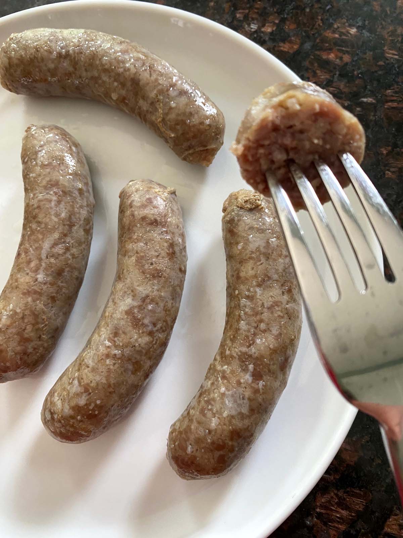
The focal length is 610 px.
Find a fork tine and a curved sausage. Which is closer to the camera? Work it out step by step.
Fork tine: at (298, 250), depth ≈ 16.2 cm
Curved sausage: at (242, 345), depth ≈ 20.1 cm
Comparison: 16.2 < 20.1
Answer: fork tine
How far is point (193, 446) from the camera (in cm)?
19.8
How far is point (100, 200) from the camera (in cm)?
24.5
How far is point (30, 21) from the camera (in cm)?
25.0
